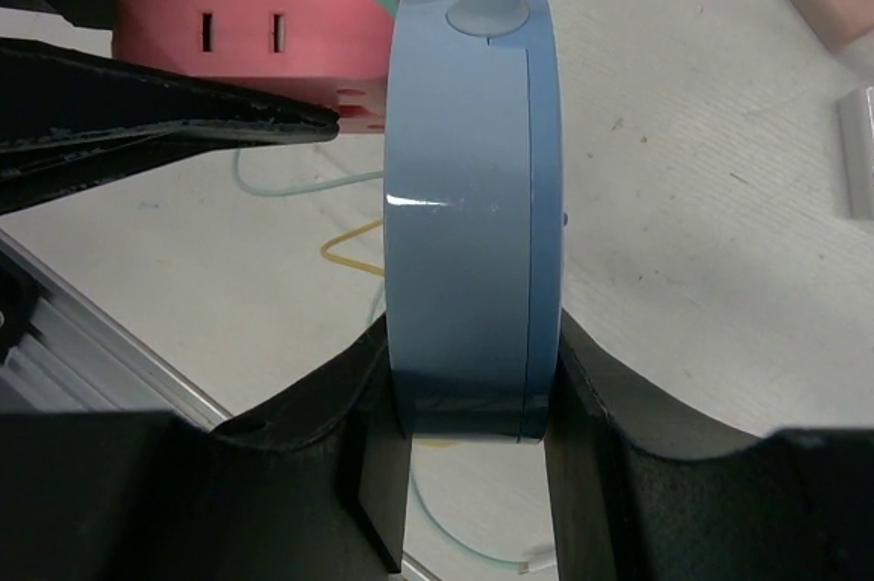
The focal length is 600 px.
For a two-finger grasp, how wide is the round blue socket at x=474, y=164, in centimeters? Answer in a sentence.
The estimated width of the round blue socket at x=474, y=164 is 2.7 centimeters.
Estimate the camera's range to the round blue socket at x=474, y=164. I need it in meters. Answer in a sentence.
Relative to the camera, the round blue socket at x=474, y=164 sits at a depth of 0.091 meters.
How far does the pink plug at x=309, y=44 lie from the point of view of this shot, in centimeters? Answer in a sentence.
The pink plug at x=309, y=44 lies at roughly 10.6 centimeters from the camera.
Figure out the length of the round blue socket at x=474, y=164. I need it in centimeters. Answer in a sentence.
Measured along its longest side, the round blue socket at x=474, y=164 is about 7.1 centimeters.
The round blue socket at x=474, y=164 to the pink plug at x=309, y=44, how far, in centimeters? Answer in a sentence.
The straight-line distance between the round blue socket at x=474, y=164 and the pink plug at x=309, y=44 is 4.1 centimeters.
